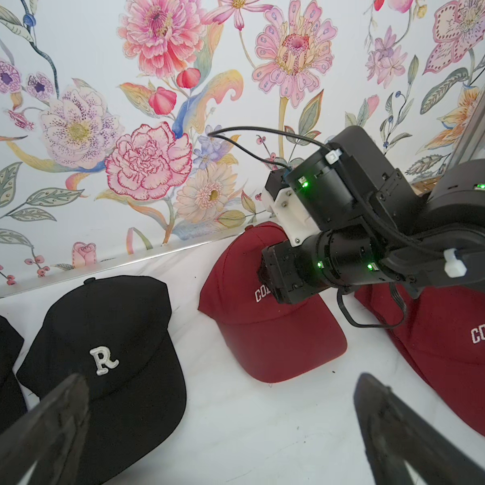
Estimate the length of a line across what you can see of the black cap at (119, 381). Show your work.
Real size ≈ 20.4 cm
Edge pixels: (69, 292), (156, 446)
Size in pixels = √((156 − 69)² + (446 − 292)²) = 177 px
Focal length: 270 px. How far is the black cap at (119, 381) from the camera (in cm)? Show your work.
Distance from the camera = focal length × real size / size in pixels = 270 × 20.4 / 177 = 31.1 cm
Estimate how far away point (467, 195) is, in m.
0.169
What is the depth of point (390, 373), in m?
0.353
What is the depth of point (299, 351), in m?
0.350
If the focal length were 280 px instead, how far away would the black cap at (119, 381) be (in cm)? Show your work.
Distance from the camera = focal length × real size / size in pixels = 280 × 20.4 / 177 = 32.3 cm
